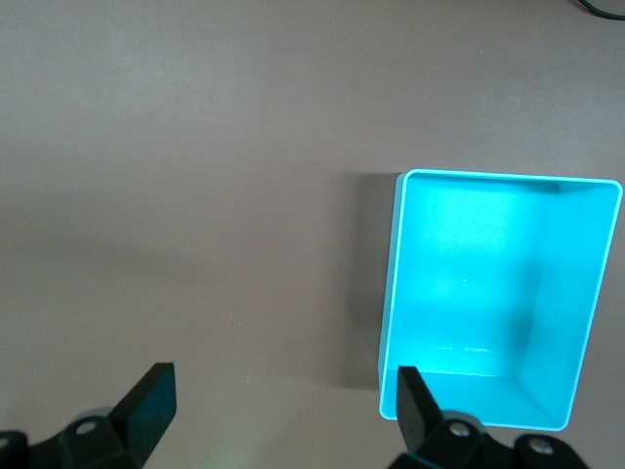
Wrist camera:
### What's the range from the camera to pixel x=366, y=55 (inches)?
From the viewpoint of this photo, pixel x=366, y=55 is 19.0 inches away.

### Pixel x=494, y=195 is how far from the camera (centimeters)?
Pixel x=494, y=195 is at a depth of 51.3 centimeters.

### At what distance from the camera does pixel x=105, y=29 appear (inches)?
The distance from the camera to pixel x=105, y=29 is 19.2 inches.

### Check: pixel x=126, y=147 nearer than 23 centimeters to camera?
No

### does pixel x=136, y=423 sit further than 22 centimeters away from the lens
No

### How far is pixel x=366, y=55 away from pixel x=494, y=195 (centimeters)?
The distance separating pixel x=366, y=55 and pixel x=494, y=195 is roughly 25.4 centimeters.

